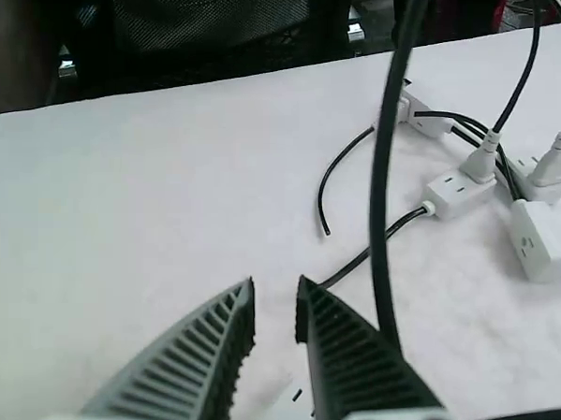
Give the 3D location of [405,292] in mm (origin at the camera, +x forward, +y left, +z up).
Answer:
(250, -72, -48)

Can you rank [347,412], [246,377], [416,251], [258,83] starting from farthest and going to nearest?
[258,83], [416,251], [246,377], [347,412]

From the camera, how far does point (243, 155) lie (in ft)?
1.008

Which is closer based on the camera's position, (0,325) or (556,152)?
(0,325)

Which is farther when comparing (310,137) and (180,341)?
(310,137)

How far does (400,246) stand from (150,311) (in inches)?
6.15

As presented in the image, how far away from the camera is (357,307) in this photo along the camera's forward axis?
0.246 meters

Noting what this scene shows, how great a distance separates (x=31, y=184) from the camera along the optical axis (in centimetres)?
30.3

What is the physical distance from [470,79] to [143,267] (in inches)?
11.50

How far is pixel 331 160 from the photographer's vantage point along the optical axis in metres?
0.305

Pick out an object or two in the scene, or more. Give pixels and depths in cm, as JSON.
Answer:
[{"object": "worktop", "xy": [120, 224], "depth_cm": 28.4}]

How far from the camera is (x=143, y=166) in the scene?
30.7 cm

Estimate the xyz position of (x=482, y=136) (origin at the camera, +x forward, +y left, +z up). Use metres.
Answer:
(0.305, -0.142, 0.052)

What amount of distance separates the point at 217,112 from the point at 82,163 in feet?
0.353

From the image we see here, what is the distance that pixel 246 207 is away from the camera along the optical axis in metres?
0.282

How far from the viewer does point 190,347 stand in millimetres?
100

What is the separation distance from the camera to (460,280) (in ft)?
0.834

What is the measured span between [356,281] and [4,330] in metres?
0.208
